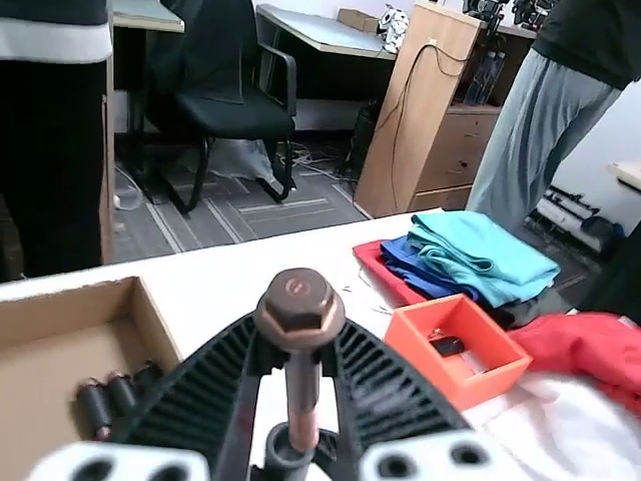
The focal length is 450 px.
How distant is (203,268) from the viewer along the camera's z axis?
0.516m

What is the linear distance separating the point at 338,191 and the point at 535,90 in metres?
1.111

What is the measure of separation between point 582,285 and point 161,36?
6.376ft

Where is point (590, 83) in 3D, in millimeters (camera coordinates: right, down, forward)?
(642, -370, 1082)

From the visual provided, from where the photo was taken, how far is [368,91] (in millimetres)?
2437

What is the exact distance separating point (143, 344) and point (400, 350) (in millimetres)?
247

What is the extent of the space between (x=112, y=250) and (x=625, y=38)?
54.98 inches

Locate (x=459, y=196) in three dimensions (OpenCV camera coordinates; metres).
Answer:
(0.612, -0.186, 2.009)

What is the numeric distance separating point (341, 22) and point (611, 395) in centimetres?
203.9

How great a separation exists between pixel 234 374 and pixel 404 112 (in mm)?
1819

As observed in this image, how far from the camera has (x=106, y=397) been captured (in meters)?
0.350

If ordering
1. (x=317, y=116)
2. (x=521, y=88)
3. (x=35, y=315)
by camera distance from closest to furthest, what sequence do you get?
(x=35, y=315)
(x=521, y=88)
(x=317, y=116)

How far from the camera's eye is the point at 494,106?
5.921ft

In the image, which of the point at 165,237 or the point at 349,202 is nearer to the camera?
the point at 165,237

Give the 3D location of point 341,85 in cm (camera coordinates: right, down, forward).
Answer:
(10.1, -78.7, 232.9)

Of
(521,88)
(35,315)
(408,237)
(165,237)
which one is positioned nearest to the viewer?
(35,315)

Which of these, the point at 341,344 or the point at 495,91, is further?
the point at 495,91

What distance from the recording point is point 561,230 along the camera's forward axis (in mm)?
2236

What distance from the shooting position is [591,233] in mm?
2082

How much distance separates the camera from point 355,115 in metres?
2.514

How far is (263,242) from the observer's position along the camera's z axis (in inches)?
22.85

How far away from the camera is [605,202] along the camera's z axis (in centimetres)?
212.6

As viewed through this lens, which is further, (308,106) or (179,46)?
(308,106)
